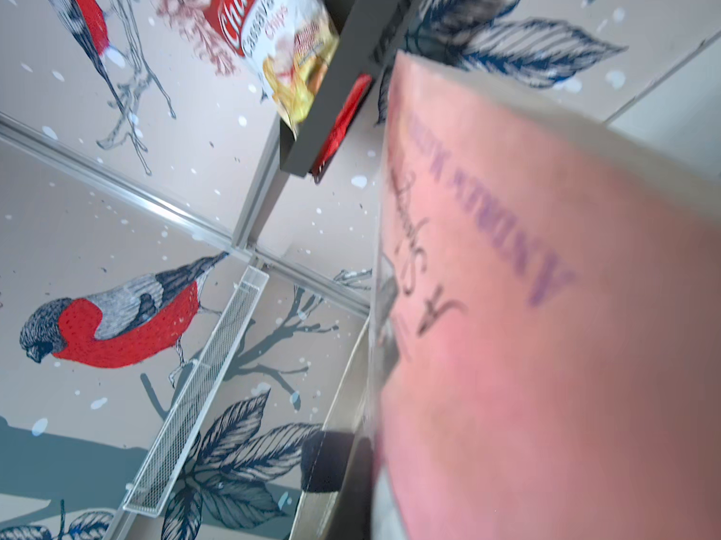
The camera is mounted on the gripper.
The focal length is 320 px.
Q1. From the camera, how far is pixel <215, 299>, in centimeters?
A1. 81.8 centimeters

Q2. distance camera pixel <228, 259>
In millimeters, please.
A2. 875 millimeters

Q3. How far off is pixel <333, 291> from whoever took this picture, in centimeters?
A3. 97.0 centimeters

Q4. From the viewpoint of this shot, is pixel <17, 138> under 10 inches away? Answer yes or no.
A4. no

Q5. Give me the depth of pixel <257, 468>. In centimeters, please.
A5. 70.7 centimeters

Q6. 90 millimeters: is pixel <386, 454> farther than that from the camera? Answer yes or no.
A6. no

